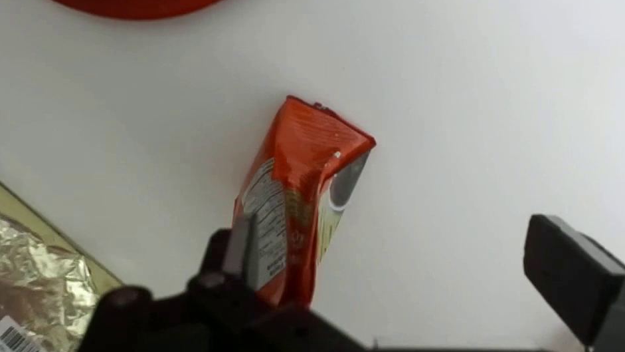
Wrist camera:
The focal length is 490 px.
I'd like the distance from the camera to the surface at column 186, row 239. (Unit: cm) 42.6 centimeters, roughly.
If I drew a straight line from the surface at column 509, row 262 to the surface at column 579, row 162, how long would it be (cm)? ~9.6 centimeters
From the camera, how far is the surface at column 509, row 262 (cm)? Close to 38.1 centimeters.
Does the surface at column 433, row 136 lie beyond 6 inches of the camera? yep
